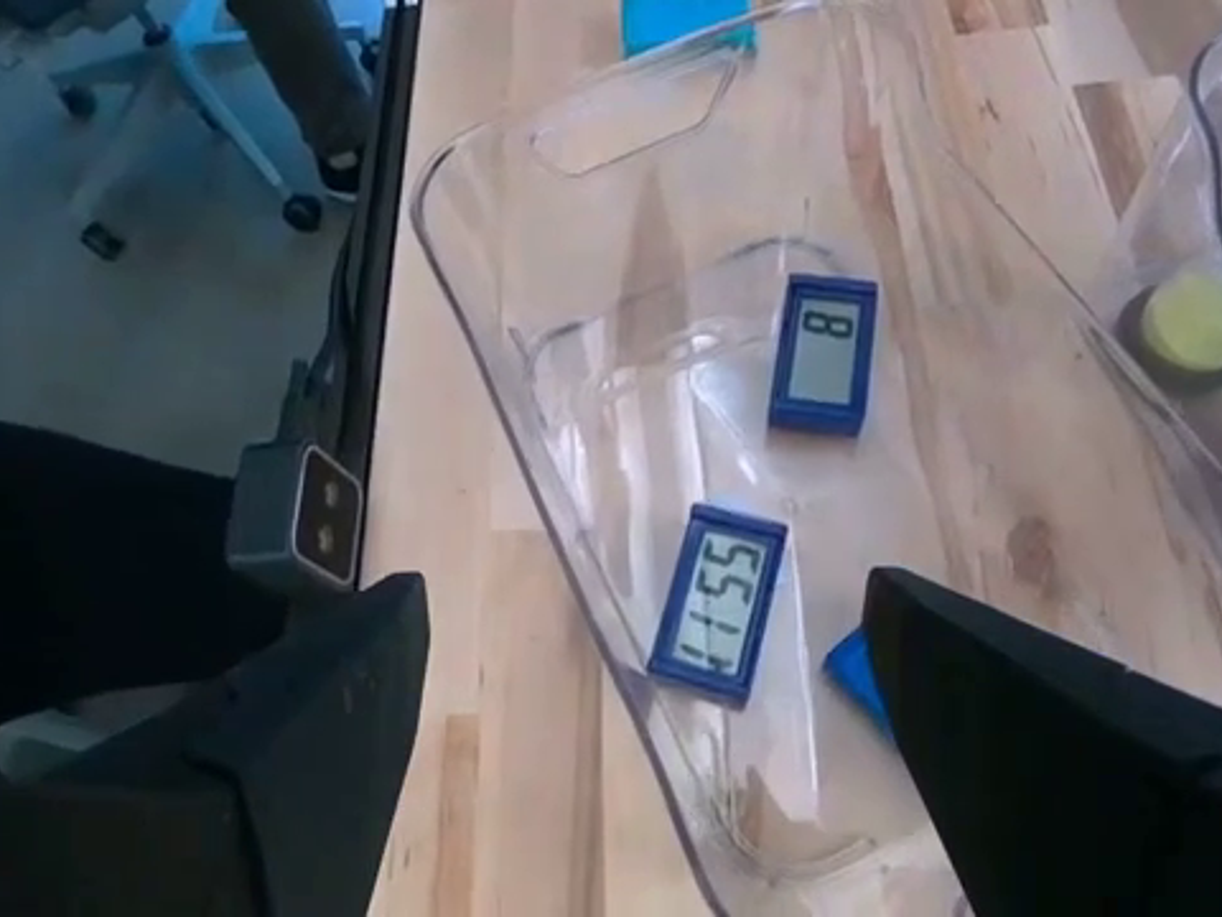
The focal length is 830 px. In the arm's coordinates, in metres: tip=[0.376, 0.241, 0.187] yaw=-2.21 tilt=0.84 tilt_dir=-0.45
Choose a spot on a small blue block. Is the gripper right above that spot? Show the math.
Small blue block: at (849, 671)
Spot straight below the gripper: (731, 763)
Offset right in the image: about 0.040 m
Offset up in the image: about 0.026 m
Image right, in the arm's axes = (cos(yaw), sin(yaw)) = (cos(-2.21), sin(-2.21)) = (-0.597, -0.803)
Image up, in the arm's axes = (-sin(yaw), cos(yaw)) = (0.803, -0.597)
Move = offset right * image right + offset up * image up = 0.040 * (-0.597, -0.803) + 0.026 * (0.803, -0.597) = (-0.003, -0.048) m
New position = tip + move = (0.376, 0.241) + (-0.003, -0.048) = (0.373, 0.193) m
Length of the move = sqrt((-0.003)^2 + (-0.048)^2) = 0.048 m
Lined up (within 0.02 m)? 0.048 >= 0.02, so no
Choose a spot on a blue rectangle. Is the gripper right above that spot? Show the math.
Blue rectangle: at (716, 686)
Spot straight below the gripper: (731, 763)
Offset right in the image: about -0.003 m
Offset up in the image: about 0.022 m
Image right, in the arm's axes = (cos(yaw), sin(yaw)) = (cos(-2.21), sin(-2.21)) = (-0.597, -0.803)
Image up, in the arm's axes = (-sin(yaw), cos(yaw)) = (0.803, -0.597)
Move = offset right * image right + offset up * image up = -0.003 * (-0.597, -0.803) + 0.022 * (0.803, -0.597) = (0.019, -0.011) m
New position = tip + move = (0.376, 0.241) + (0.019, -0.011) = (0.395, 0.230) m
Length of the move = sqrt(0.019^2 + (-0.011)^2) = 0.022 m
Lined up (within 0.02 m)? 0.022 >= 0.02, so no
